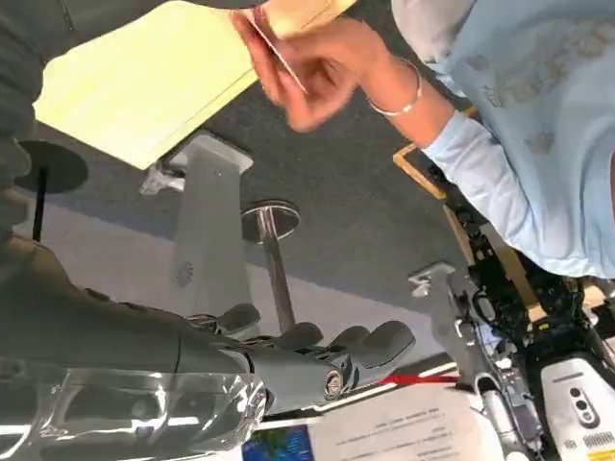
Pixel (116,232) appears at a camera distance of 6 ft.
Along the camera's viewing axis, pixel (185,178) is 5 ft out.
distance from pixel (187,70) to pixel (251,197) is roughly 5 ft
The depth of pixel (576,403) is 5 ft.
